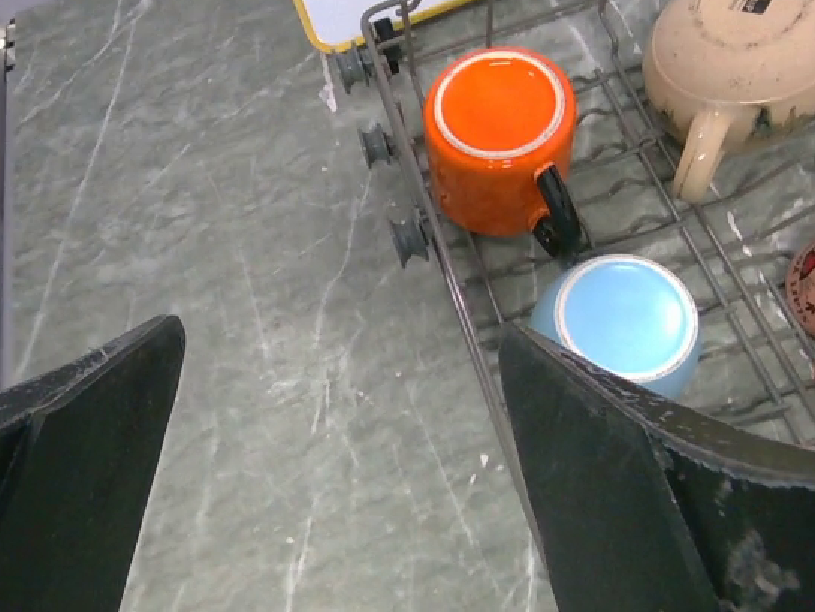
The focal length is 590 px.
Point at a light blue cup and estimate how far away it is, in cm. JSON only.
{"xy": [619, 311], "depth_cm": 25.5}
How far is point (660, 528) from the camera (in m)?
0.076
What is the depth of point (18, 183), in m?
0.488
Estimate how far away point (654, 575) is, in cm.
7.8
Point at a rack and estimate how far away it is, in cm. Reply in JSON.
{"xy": [729, 246], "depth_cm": 36.1}
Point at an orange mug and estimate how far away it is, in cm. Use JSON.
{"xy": [500, 109], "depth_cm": 32.1}
